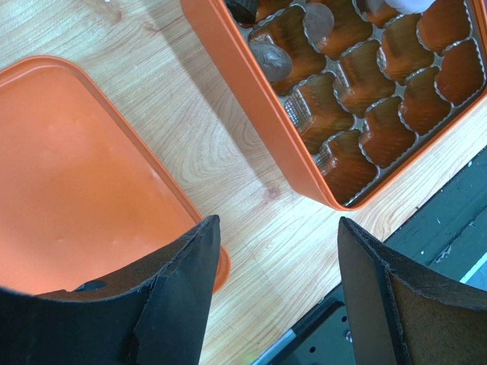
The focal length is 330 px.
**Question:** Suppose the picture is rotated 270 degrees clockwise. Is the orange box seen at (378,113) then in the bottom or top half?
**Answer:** top

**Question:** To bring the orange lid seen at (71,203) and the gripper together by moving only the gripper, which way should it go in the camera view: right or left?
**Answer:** left

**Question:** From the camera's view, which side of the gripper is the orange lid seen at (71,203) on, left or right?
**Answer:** left

